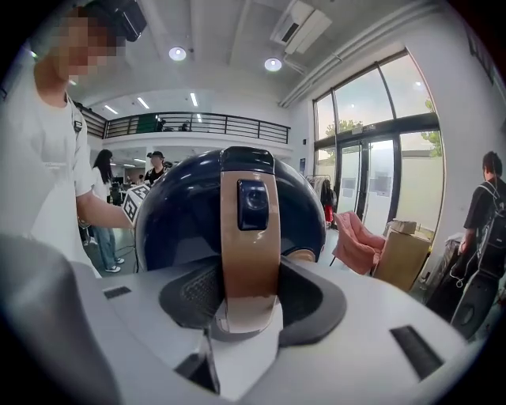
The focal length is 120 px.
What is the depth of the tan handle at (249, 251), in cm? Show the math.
Real size: about 4.0 cm
Edges: (221, 251), (280, 251)
Size in the image = 280 - 221 = 59 px
Distance = focal length * real size / size in the image = 120 * 4.0 / 59 = 8.1 cm
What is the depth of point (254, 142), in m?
4.31
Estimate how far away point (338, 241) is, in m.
1.40
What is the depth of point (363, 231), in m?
1.42
